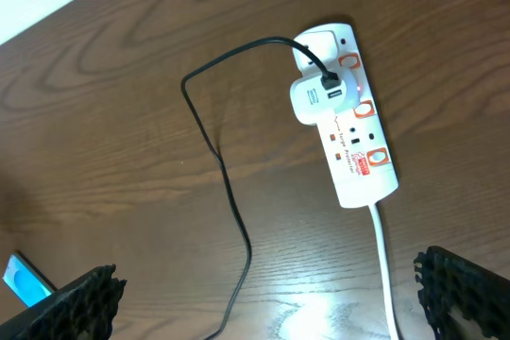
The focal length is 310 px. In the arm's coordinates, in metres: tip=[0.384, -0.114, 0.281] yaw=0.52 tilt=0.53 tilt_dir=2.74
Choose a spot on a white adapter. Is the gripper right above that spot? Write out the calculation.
White adapter: at (344, 116)
Going straight down, the gripper lands at: (336, 195)
Gap right in the image: about 0.010 m
Gap up in the image: about 0.089 m
Image right, in the arm's axes = (cos(yaw), sin(yaw)) = (cos(0.52), sin(0.52)) = (0.868, 0.497)
Image up, in the arm's axes = (-sin(yaw), cos(yaw)) = (-0.497, 0.868)
Move = gap right * image right + gap up * image up = 0.010 * (0.868, 0.497) + 0.089 * (-0.497, 0.868) = (-0.036, 0.082) m
Target = tip + move = (0.384, -0.114) + (-0.036, 0.082) = (0.348, -0.032) m
Length of the move = sqrt((-0.036)^2 + 0.082^2) = 0.090 m
Lined up (within 0.02 m)? 0.090 >= 0.02, so no
